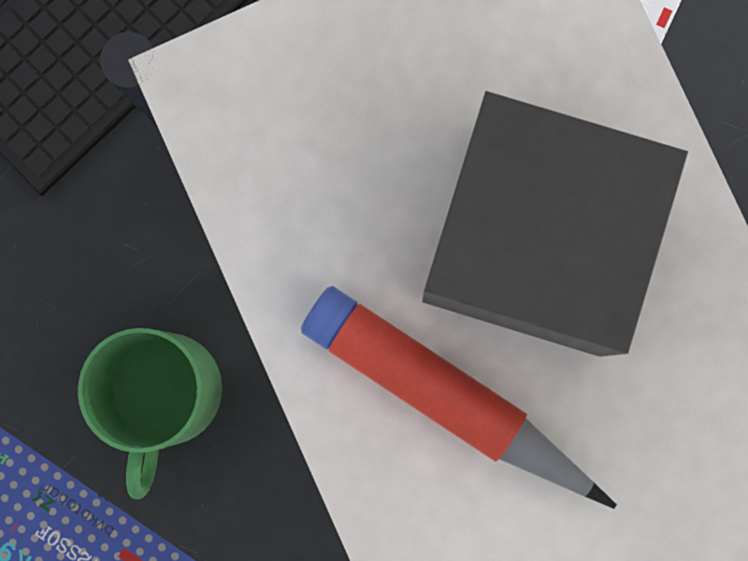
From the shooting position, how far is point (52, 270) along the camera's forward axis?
1063 millimetres

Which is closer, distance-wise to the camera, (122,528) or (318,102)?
(318,102)

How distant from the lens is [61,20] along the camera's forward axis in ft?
3.476

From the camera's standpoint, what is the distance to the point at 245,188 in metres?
0.443

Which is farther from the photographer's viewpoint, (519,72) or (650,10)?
(650,10)

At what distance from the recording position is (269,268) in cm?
44.1

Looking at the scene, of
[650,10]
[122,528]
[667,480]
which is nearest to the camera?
[667,480]

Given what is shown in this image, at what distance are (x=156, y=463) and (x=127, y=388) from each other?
6.6 cm

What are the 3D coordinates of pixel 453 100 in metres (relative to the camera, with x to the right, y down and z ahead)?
(0.026, -0.058, 0.443)

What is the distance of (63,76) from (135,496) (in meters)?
0.330

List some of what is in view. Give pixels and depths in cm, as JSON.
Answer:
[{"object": "cube", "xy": [554, 226], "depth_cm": 38.0}, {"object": "marker", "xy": [440, 391], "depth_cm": 41.9}]

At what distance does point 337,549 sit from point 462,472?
627 mm

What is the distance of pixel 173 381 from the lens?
3.446 ft

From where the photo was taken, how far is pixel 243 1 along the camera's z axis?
106.5 cm

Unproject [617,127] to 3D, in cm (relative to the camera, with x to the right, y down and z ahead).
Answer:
(7.9, -4.9, 44.1)

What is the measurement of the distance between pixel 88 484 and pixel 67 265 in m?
0.171

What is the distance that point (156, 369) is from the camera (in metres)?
1.051

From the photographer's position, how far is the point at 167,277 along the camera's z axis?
1.060m
